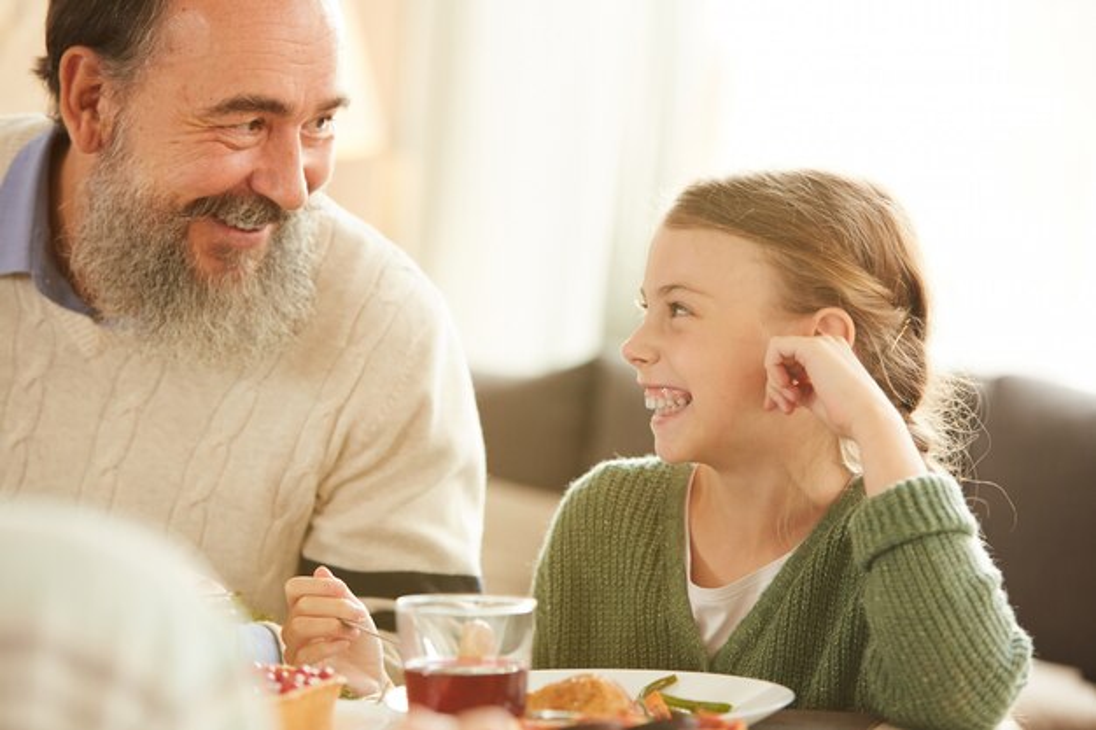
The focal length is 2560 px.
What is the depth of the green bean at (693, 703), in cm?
177.8
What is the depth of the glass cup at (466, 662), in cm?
162.9
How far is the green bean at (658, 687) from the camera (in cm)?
185.3
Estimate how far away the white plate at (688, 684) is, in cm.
184.5
